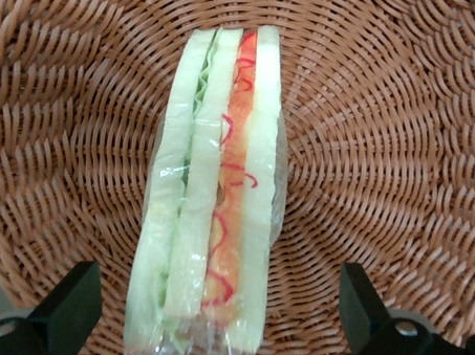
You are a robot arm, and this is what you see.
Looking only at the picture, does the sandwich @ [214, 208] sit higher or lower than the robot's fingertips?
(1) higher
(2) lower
(1)

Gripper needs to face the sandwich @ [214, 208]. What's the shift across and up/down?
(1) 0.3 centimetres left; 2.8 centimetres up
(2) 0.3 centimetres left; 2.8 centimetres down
(1)

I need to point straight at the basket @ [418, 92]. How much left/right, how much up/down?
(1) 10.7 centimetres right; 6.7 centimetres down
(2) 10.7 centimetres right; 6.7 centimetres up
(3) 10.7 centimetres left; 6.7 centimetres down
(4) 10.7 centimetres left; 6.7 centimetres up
(2)

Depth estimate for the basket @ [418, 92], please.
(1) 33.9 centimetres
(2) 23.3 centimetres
(2)

